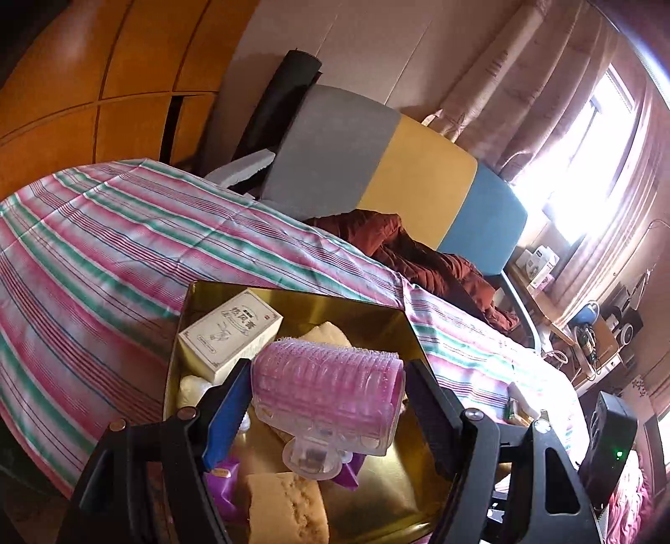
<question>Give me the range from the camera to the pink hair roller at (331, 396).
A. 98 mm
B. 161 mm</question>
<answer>A</answer>
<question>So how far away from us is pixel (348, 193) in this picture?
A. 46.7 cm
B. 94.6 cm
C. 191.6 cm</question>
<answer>B</answer>
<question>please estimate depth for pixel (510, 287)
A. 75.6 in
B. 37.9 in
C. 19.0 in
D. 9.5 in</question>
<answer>B</answer>
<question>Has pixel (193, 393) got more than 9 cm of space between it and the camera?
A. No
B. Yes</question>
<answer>B</answer>
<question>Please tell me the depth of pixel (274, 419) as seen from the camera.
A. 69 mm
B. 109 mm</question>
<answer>B</answer>
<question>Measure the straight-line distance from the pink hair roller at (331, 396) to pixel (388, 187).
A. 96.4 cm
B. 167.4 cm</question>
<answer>A</answer>
